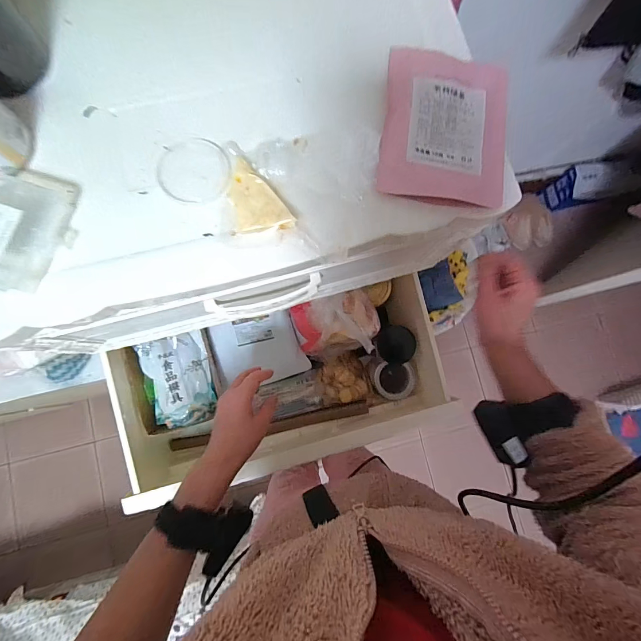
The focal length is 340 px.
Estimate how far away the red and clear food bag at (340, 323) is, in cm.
61.5
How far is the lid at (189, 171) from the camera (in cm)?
33.6
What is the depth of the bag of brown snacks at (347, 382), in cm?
68.6
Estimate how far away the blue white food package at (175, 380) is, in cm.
57.7
